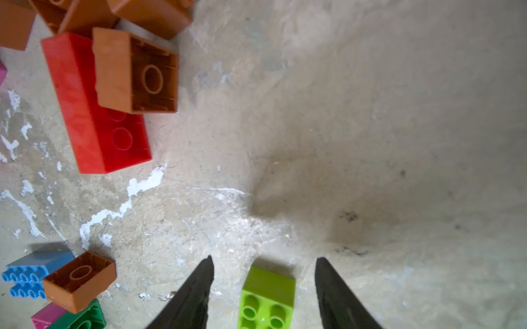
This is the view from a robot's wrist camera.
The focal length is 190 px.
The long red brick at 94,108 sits 0.115 m from the gripper's fingertips.
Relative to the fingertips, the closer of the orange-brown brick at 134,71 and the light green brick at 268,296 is the light green brick.
